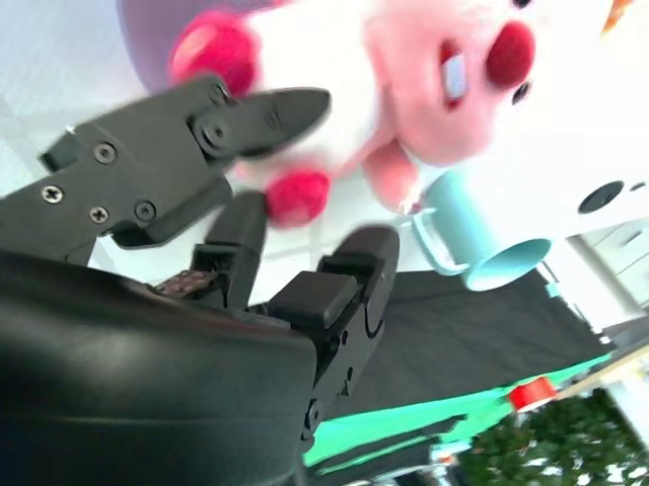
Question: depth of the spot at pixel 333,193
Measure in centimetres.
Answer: About 35.1 cm

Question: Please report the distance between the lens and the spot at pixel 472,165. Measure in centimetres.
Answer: About 36.7 cm

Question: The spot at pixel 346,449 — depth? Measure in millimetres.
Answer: About 839 mm

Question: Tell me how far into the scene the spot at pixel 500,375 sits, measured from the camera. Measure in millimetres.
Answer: About 792 mm

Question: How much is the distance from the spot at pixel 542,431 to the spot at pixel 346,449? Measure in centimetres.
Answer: About 334.9 cm

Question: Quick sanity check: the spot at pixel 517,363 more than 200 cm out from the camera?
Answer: No

